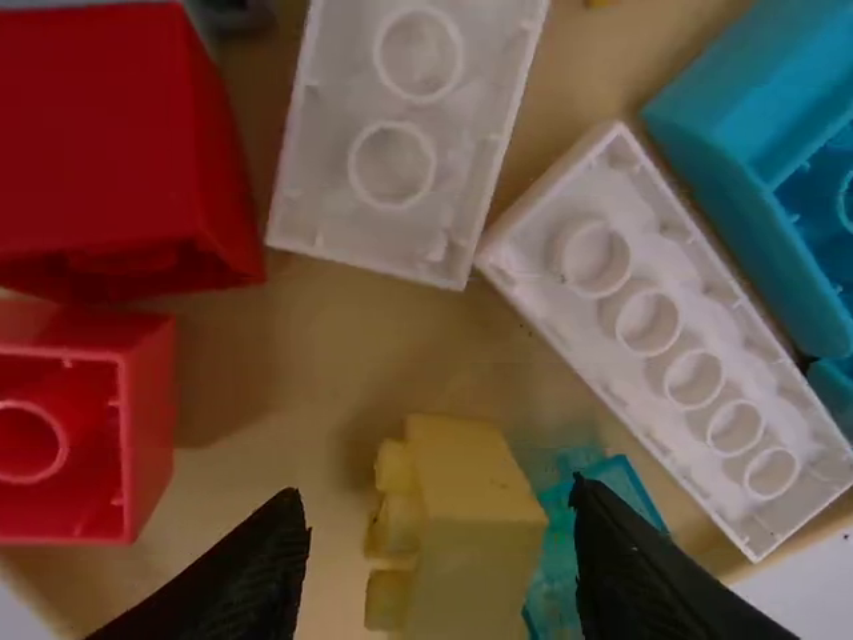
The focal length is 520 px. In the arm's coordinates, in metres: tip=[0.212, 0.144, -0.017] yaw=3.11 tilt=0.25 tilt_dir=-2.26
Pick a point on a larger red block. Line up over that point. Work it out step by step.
Larger red block: pixel (87, 376)
Spot straight below the gripper: (440, 513)
Gap right in the picture ≈ -0.055 m
Gap up in the picture ≈ 0.030 m
Picture right, in the arm's axes = (cos(yaw), sin(yaw)) = (cos(3.11), sin(3.11)) = (-1.000, 0.032)
Picture up, in the arm's axes = (-sin(yaw), cos(yaw)) = (-0.032, -1.000)
Move = gap right × picture right + gap up × picture up = -0.055 × (-1.000, 0.032) + 0.030 × (-0.032, -1.000) = (0.054, -0.032) m
New position = tip + move = (0.212, 0.144) + (0.054, -0.032) = (0.266, 0.112) m
Length of the move = √(0.054² + (-0.032)²) = 0.063 m
Lined up before the move (within 0.02 m)? 0.063 ≥ 0.02, so no
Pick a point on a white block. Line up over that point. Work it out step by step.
White block: pixel (600, 256)
Spot straight below the gripper: (440, 513)
Gap right in the picture ≈ 0.028 m
Gap up in the picture ≈ 0.046 m
Picture right, in the arm's axes = (cos(yaw), sin(yaw)) = (cos(3.11), sin(3.11)) = (-1.000, 0.032)
Picture up, in the arm's axes = (-sin(yaw), cos(yaw)) = (-0.032, -1.000)
Move = gap right × picture right + gap up × picture up = 0.028 × (-1.000, 0.032) + 0.046 × (-0.032, -1.000) = (-0.029, -0.045) m
New position = tip + move = (0.212, 0.144) + (-0.029, -0.045) = (0.183, 0.099) m
Length of the move = √((-0.029)² + (-0.045)²) = 0.054 m
Lined up before the move (within 0.02 m)? 0.054 ≥ 0.02, so no
